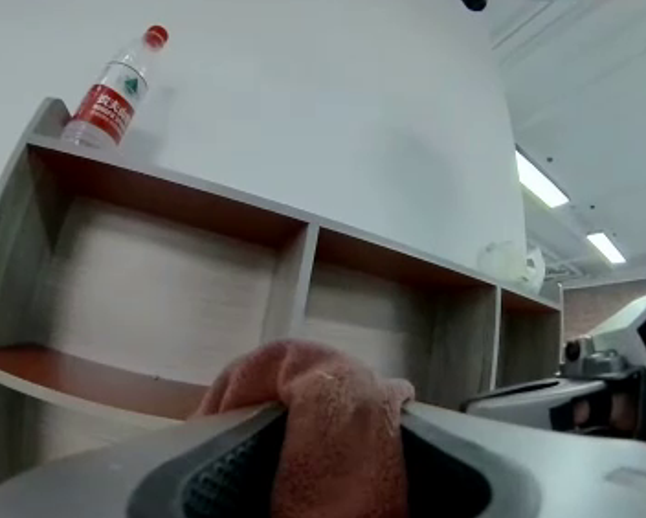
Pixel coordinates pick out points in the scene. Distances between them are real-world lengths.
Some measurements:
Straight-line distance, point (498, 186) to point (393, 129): 35.4 cm.
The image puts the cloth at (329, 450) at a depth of 8.8 cm.
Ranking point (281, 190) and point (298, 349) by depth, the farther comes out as point (281, 190).
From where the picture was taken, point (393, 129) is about 53.2 cm away.
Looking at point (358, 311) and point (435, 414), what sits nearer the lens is point (435, 414).
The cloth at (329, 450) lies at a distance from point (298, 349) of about 4.2 cm.
